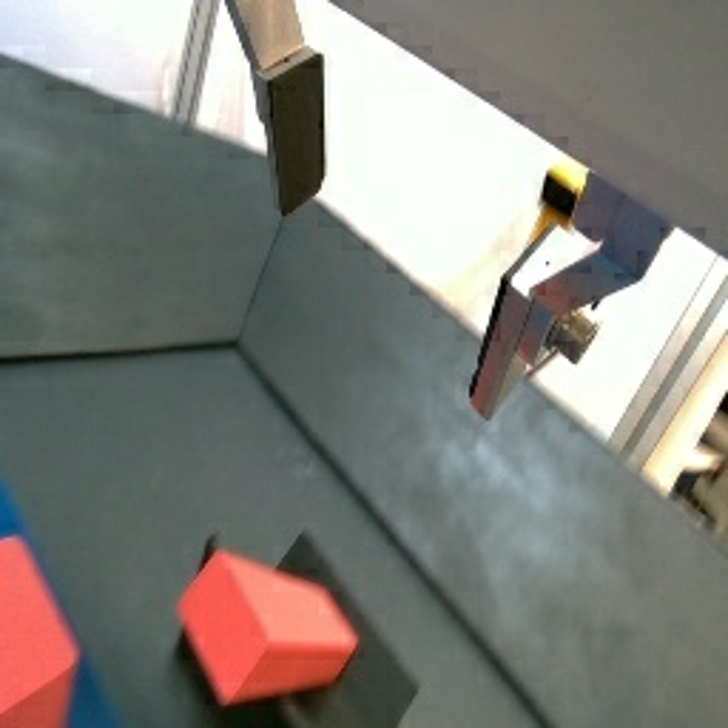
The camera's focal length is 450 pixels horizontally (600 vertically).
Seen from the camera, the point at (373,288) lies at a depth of 57 centimetres.
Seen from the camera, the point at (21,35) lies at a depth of 72 centimetres.
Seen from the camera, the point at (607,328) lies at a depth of 54 centimetres.
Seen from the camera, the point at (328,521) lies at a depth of 43 centimetres.
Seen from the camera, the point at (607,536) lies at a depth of 42 centimetres.
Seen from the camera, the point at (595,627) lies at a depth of 39 centimetres.
